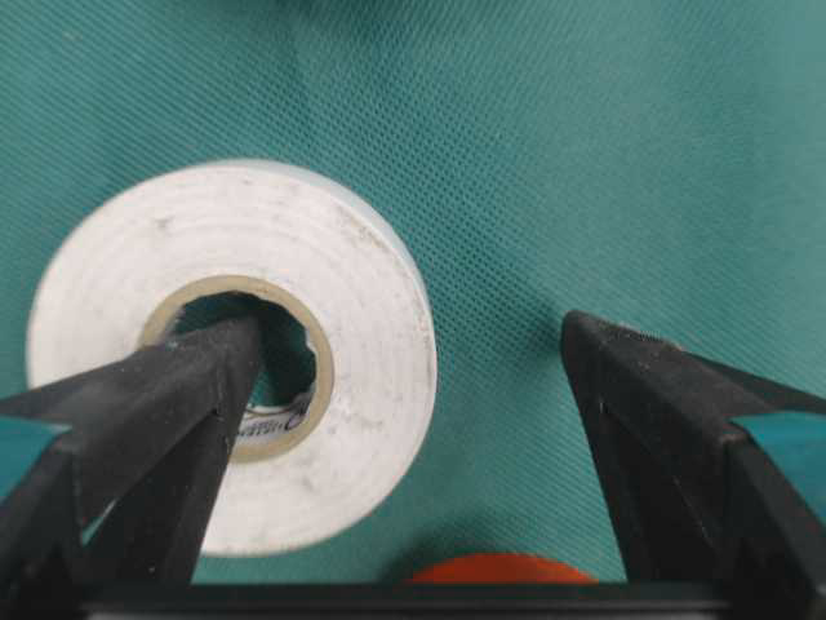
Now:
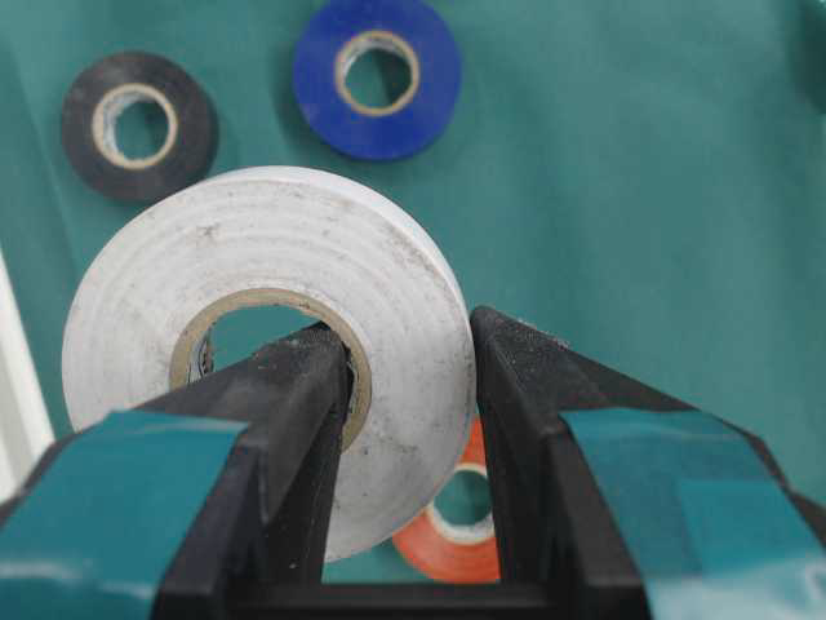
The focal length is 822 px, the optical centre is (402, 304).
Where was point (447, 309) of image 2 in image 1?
moved
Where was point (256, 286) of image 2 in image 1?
moved
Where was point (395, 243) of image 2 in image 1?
moved
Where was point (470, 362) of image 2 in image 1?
moved
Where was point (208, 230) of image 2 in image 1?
moved
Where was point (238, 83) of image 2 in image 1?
out of view
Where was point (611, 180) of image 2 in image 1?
out of view
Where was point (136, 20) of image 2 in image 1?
out of view
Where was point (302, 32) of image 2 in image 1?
out of view
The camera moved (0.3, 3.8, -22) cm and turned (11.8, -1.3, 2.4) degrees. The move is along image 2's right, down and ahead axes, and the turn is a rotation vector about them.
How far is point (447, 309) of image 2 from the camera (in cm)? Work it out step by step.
Match in image 1: it moved, so can't triangulate
Depth by eye ≈ 14.5 cm
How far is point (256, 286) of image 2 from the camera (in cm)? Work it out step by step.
Match in image 1: it moved, so can't triangulate
Depth by eye ≈ 14.2 cm
